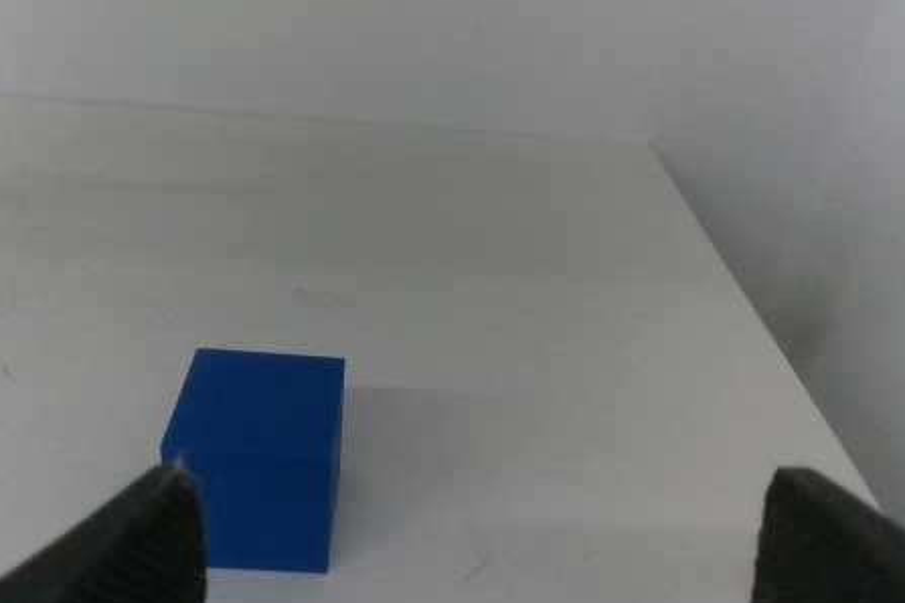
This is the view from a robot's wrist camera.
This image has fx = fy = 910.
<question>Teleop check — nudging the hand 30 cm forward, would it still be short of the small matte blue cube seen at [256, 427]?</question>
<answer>no</answer>
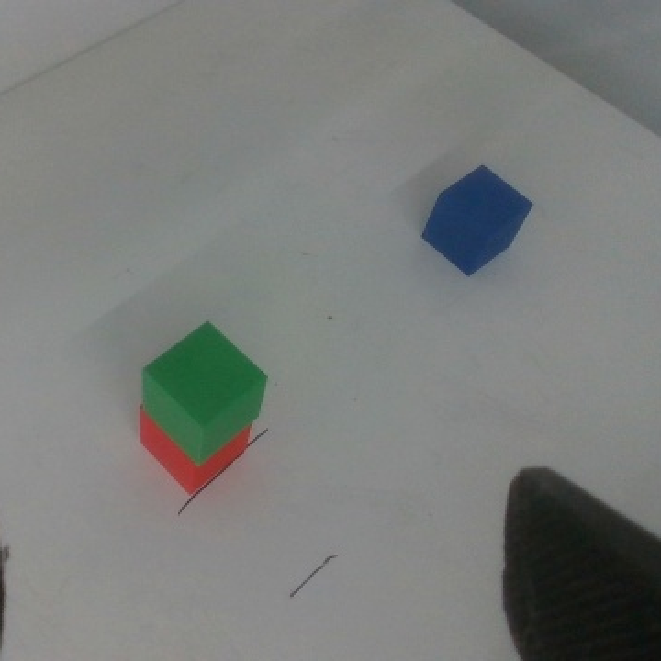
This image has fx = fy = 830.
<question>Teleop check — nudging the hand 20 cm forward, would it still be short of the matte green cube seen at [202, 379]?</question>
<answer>yes</answer>
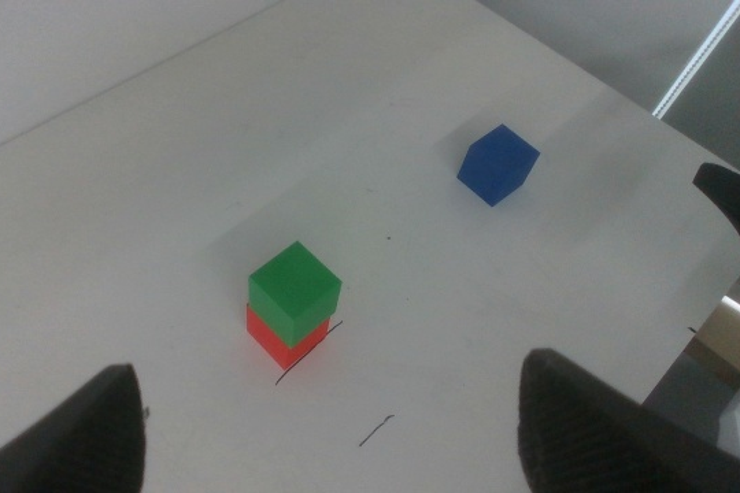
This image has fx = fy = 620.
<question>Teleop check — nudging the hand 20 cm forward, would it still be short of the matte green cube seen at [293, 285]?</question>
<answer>yes</answer>
